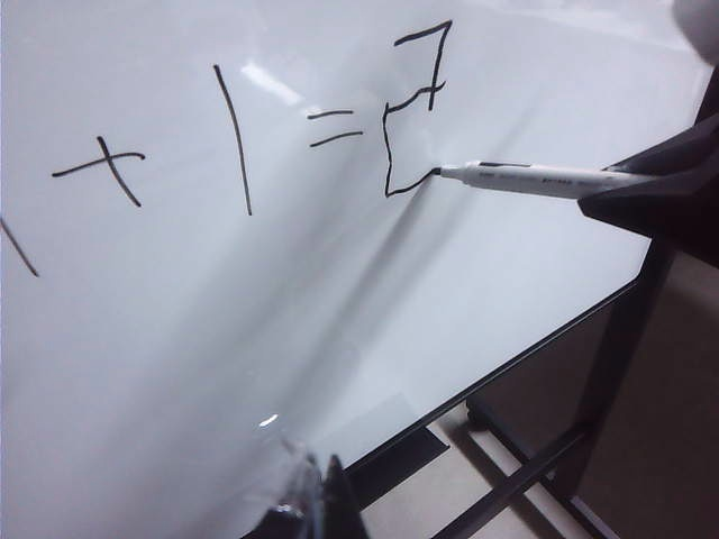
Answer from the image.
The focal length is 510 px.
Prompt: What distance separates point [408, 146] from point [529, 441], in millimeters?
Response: 944mm.

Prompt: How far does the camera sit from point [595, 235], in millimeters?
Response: 472mm.

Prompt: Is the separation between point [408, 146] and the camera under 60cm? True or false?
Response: True.

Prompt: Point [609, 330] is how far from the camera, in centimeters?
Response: 68.8cm.

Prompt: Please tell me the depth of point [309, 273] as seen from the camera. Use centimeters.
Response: 29.4cm.

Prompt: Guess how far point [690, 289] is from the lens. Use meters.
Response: 1.480m.

